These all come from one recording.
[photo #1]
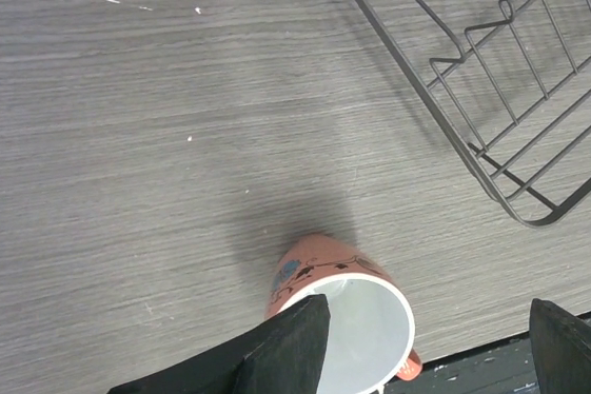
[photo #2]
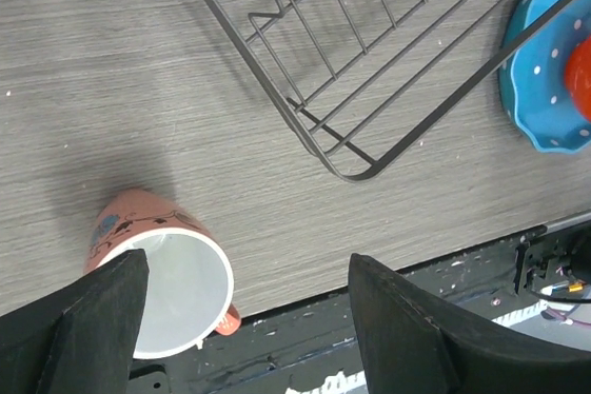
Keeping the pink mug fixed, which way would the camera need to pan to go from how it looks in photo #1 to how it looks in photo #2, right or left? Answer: right
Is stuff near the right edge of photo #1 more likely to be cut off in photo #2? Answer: no
